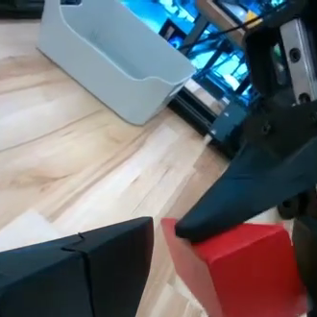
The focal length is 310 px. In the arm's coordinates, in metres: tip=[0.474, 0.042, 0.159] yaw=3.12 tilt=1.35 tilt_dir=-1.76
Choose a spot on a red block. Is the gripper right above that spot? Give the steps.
Red block: at (244, 274)
Going straight down, the gripper lands at: (223, 230)
Error right in the image: about -0.001 m
Error up in the image: about -0.022 m
Image right, in the arm's axes = (cos(yaw), sin(yaw)) = (cos(3.12), sin(3.12)) = (-1.000, 0.022)
Image up, in the arm's axes = (-sin(yaw), cos(yaw)) = (-0.022, -1.000)
Move = error right * image right + error up * image up = -0.001 * (-1.000, 0.022) + (-0.022) * (-0.022, -1.000) = (0.001, 0.022) m
New position = tip + move = (0.474, 0.042) + (0.001, 0.022) = (0.475, 0.064) m
Distance to move = sqrt(0.001^2 + 0.022^2) = 0.022 m
Lined up (within 0.02 m)? 0.022 >= 0.02, so no
